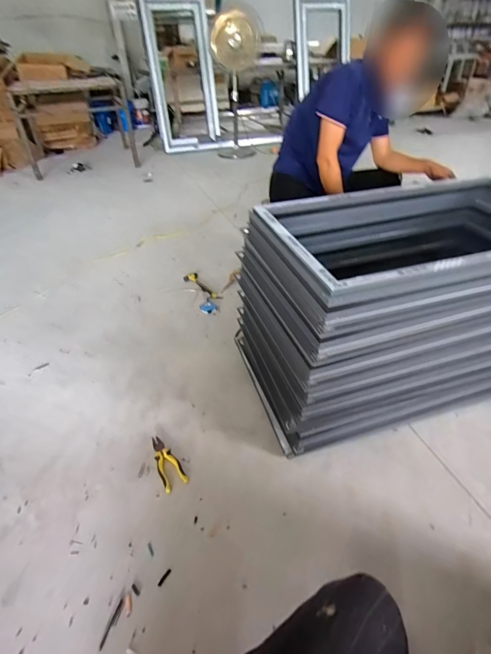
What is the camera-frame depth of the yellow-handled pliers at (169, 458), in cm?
114.1
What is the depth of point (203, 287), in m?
1.930
